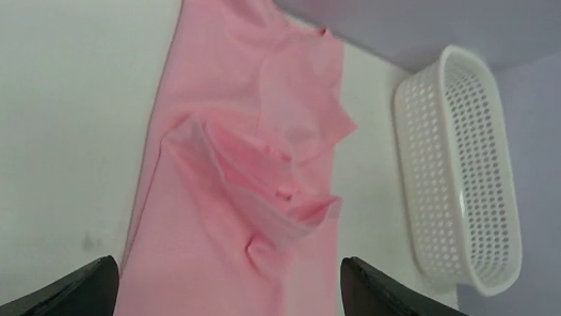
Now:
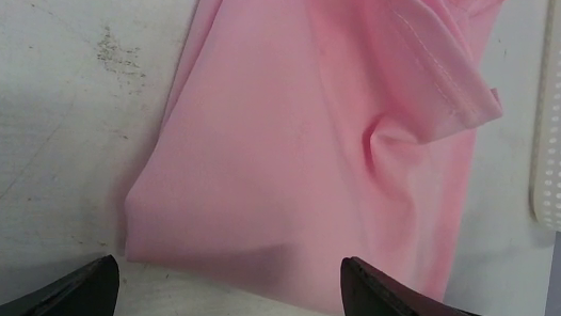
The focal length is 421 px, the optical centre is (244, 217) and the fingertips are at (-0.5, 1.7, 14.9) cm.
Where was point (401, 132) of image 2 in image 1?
[264, 245]
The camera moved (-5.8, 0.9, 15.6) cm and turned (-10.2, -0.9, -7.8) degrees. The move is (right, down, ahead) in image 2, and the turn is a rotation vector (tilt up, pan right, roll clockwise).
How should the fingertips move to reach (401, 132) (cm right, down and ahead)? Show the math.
Match in image 1: (264, 245)
Lens distortion: small
Corrected for the turn = (264, 245) rotated by (10.2, 0.9, 7.8) degrees = (272, 173)
Shift in x = 272 - 401 = -129 px
Pixels from centre = 272 - 244 = 28 px
Depth = (focal length * move right - pixels from centre * move ahead) / shift = (421 * (-5.8) - 28 * 15.6) / (-129) = (-2441.8 - 436.8) / (-129) = -2878.6 / (-129) = 22.3 cm
Right of the camera = (x - centre x) * depth / focal length = (401 - 244) * 22.3 / 421 = 8.3 cm
Down from the camera = (y - centre y) * depth / focal length = (132 - 217) * 22.3 / 421 = -4.5 cm
From the fingertips = (right, down, depth) - fingertips = (8.3, -4.5, 22.3) - (-0.5, 1.7, 14.9) = (8.8, -6.2, 7.4) cm
Is that point where the fingertips would close? no
